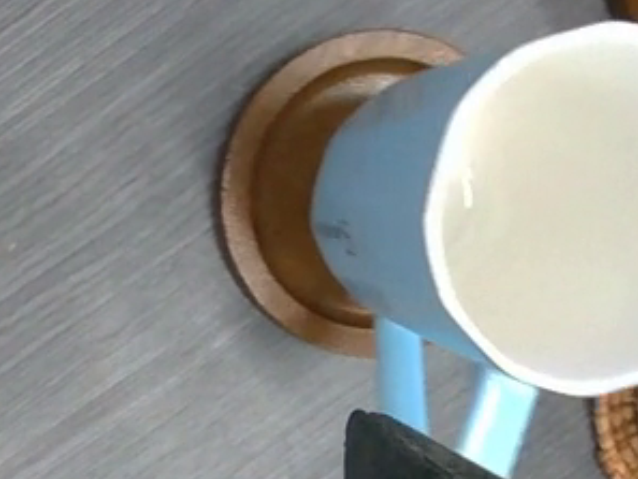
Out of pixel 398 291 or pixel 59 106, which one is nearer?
pixel 398 291

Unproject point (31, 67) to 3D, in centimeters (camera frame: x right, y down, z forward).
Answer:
(-9.3, -5.7, 29.5)

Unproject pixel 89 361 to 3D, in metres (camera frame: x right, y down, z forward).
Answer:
(-0.078, 0.041, 0.308)

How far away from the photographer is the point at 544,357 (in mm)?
226

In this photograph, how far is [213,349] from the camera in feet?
1.057

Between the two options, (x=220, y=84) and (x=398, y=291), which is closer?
(x=398, y=291)

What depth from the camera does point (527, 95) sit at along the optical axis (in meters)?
0.228

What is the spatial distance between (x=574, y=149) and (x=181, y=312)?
13.7cm

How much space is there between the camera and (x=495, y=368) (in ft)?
0.734

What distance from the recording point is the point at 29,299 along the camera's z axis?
0.299 m

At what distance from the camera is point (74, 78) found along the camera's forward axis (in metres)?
0.300

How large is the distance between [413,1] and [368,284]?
0.387 feet

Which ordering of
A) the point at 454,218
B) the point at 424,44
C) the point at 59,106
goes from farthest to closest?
1. the point at 424,44
2. the point at 59,106
3. the point at 454,218

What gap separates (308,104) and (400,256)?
102mm

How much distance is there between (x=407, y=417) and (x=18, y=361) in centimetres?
12.8

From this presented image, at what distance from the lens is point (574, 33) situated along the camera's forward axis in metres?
0.221

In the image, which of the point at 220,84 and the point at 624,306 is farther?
the point at 220,84

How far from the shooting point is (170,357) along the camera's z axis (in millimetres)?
317

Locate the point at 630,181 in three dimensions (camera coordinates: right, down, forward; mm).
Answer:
(71, -13, 245)

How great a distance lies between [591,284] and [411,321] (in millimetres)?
43

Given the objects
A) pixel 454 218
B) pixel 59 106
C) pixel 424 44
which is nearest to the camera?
pixel 454 218

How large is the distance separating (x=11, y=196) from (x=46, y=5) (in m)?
0.063

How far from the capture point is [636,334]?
9.22 inches
